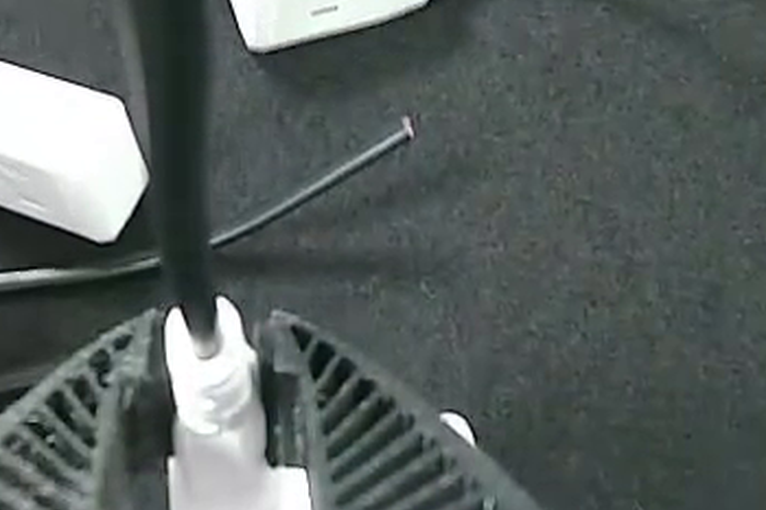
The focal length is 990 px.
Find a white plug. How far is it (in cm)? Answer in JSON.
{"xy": [219, 460], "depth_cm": 12.3}
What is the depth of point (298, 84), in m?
0.236
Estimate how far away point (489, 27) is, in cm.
24.0
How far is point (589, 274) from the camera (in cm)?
20.9
